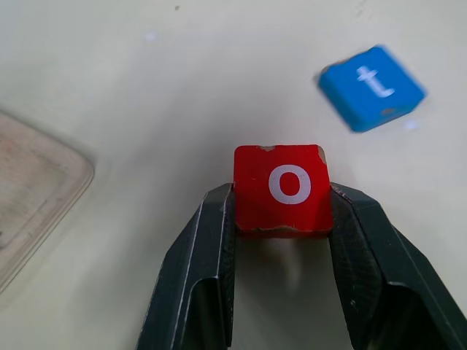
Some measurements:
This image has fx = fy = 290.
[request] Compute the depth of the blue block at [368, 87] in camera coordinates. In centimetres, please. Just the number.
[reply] 11.9
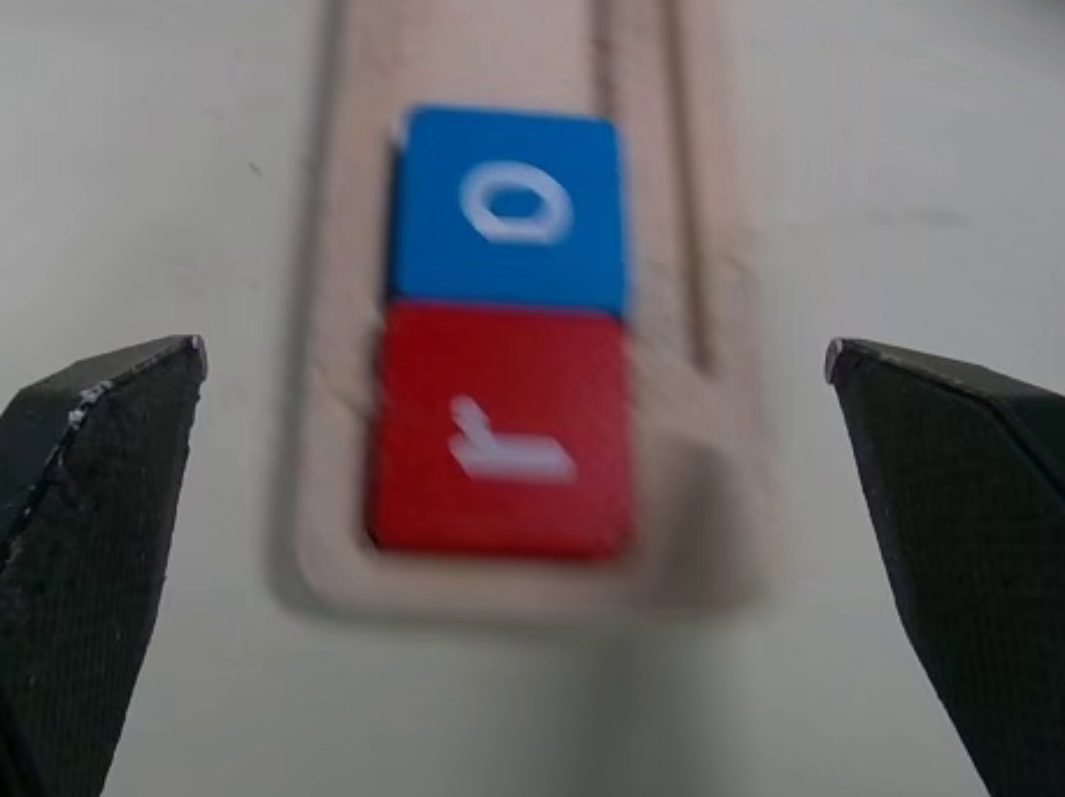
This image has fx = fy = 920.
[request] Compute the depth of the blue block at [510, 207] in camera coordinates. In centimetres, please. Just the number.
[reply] 12.3
